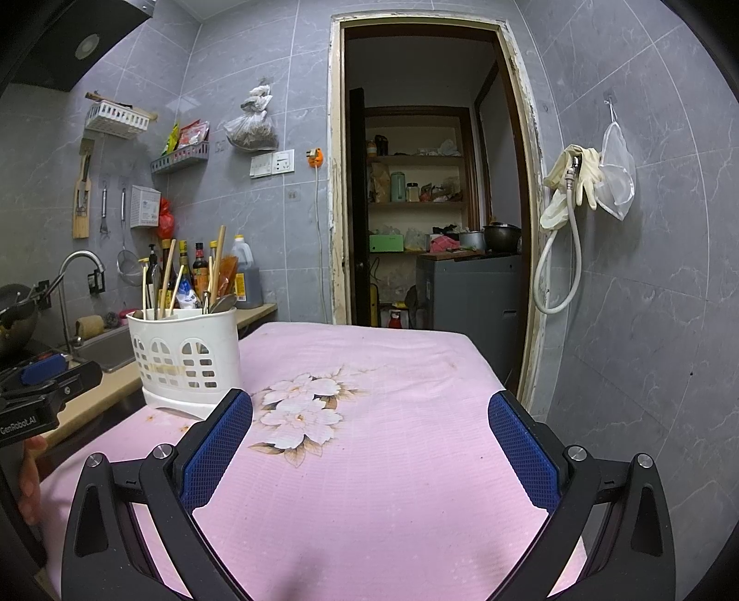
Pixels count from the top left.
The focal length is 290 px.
point column 124, row 347 distance to camera ... 65.1 cm.
distant one of the holder at column 185, row 358, point column 515, row 258 ... Point column 515, row 258.
nearer to lens (point column 387, row 141 / point column 582, row 464) ... Point column 582, row 464.
the holder at column 185, row 358 distance from point column 255, row 190 ... 81.4 cm.
point column 255, row 190 camera distance ... 90.0 cm.
nearer item, point column 331, row 302 vs point column 607, row 346 ... Point column 607, row 346.
